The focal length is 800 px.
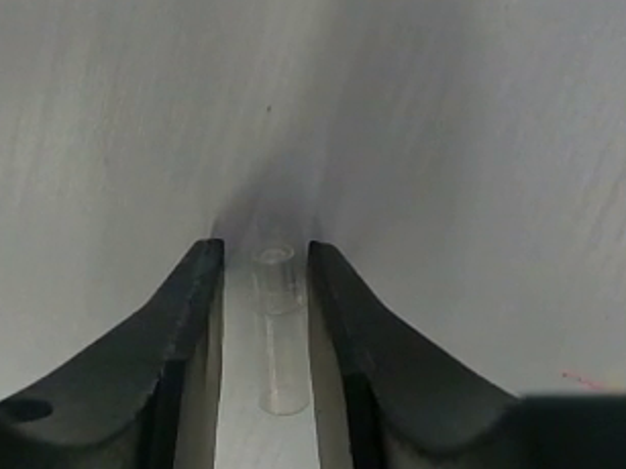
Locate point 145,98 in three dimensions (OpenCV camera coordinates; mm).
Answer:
(-30, -24, 138)

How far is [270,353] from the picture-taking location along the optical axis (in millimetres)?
162

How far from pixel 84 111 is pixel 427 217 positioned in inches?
2.55

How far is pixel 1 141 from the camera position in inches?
5.61

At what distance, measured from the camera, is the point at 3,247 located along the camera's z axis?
0.152 metres

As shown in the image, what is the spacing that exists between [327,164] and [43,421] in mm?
82

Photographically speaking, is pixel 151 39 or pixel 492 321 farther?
pixel 492 321

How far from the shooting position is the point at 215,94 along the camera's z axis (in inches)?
5.43

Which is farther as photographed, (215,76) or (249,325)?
(249,325)

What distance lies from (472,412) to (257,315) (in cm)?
8.7

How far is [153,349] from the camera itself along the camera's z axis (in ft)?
0.309

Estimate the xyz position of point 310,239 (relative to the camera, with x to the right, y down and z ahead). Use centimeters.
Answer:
(-0.1, 0.1, 15.0)

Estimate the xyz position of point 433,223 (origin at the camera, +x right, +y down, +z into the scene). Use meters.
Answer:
(0.022, -0.002, 0.148)

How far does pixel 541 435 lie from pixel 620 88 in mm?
115

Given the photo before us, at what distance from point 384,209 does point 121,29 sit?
57 millimetres

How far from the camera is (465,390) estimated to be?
0.273 feet

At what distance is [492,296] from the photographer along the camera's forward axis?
0.155 m

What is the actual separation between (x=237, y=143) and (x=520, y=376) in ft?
0.238

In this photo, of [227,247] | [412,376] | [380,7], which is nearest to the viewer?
[412,376]

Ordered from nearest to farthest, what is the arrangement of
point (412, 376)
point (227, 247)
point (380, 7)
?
point (412, 376) < point (380, 7) < point (227, 247)

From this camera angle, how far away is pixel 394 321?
10.5 cm

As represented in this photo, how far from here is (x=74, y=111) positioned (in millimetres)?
140

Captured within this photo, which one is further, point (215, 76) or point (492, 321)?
point (492, 321)
